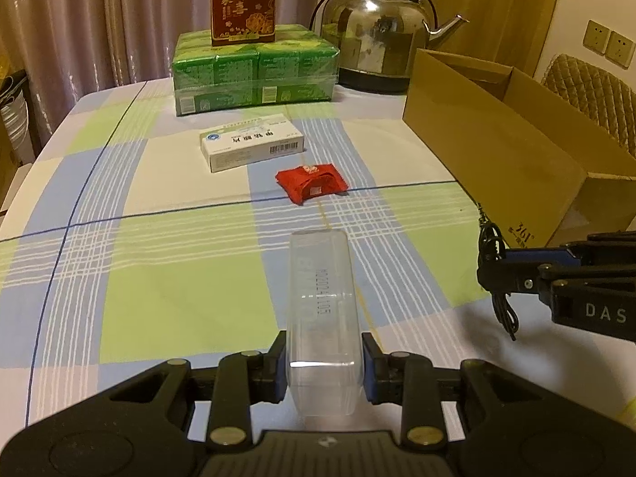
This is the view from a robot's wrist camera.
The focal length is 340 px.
Sorting objects by depth in ascending order, with depth measured from the camera, which comes first, the red packet at (302, 182) or the steel kettle?
A) the steel kettle
B) the red packet
B) the red packet
If fog creeps into the image from the top edge, which of the red packet at (302, 182) or the steel kettle is swallowed first?
A) the steel kettle
B) the red packet
A) the steel kettle
